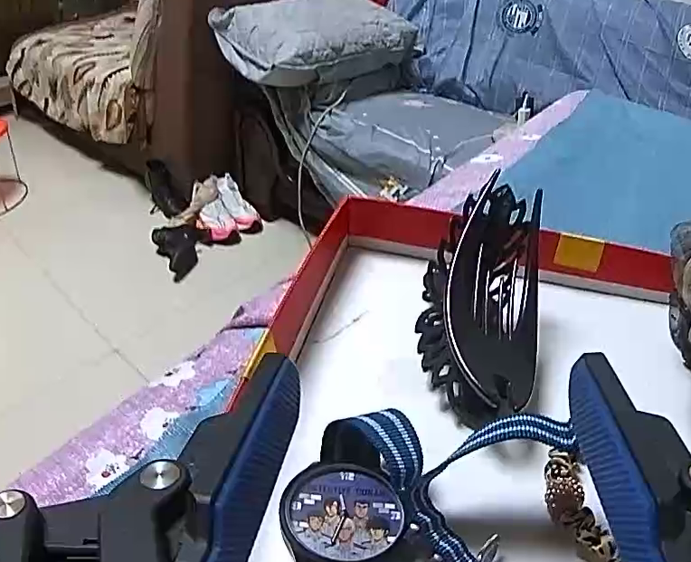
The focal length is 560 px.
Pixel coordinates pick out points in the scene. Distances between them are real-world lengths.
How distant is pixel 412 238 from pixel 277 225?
1.547 metres

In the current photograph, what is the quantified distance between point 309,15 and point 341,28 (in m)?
0.106

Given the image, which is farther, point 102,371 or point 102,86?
point 102,86

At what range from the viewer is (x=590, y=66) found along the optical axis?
1.446 m

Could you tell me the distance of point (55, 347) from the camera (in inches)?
51.57

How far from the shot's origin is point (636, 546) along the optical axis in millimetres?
69

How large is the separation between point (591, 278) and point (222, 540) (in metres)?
0.250

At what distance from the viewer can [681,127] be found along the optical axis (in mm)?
551

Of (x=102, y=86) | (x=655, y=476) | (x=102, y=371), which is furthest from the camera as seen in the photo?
(x=102, y=86)

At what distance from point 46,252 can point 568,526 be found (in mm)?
1827

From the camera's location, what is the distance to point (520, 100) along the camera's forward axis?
156.8cm

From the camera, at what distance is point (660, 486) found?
70 millimetres

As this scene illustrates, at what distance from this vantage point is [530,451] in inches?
7.49

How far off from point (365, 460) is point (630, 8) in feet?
5.651

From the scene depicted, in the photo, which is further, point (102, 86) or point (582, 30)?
point (102, 86)

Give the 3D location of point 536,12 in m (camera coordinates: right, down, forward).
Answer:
(0.586, -0.844, 1.526)

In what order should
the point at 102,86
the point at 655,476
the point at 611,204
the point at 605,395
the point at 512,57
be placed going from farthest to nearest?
the point at 102,86
the point at 512,57
the point at 611,204
the point at 605,395
the point at 655,476

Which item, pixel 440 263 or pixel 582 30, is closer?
pixel 440 263

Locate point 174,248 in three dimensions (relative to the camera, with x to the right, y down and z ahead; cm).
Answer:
(-52.5, -8.9, 164.0)

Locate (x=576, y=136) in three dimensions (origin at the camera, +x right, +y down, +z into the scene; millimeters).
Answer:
(217, -135, 479)

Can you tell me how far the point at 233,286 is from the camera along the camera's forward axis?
1.553m

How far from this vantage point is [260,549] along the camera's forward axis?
0.157 metres

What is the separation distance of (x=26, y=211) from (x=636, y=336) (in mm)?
2093
